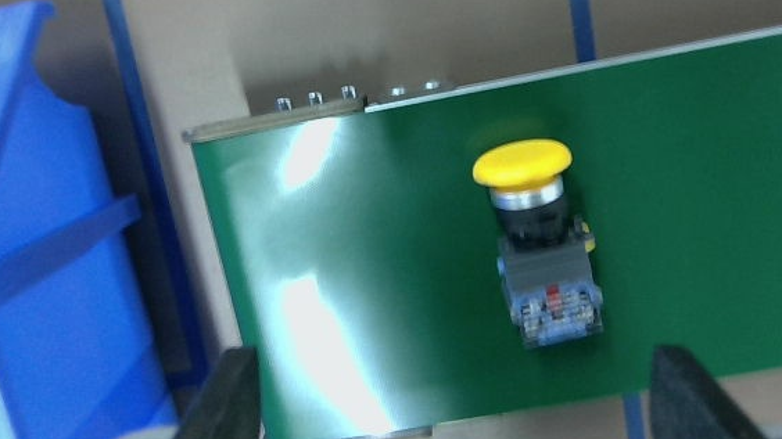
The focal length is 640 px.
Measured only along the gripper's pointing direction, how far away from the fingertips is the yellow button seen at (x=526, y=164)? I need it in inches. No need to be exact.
about 4 in
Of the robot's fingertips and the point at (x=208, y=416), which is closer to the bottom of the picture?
the point at (x=208, y=416)
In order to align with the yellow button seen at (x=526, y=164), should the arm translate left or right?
right
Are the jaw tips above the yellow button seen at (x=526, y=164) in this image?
no
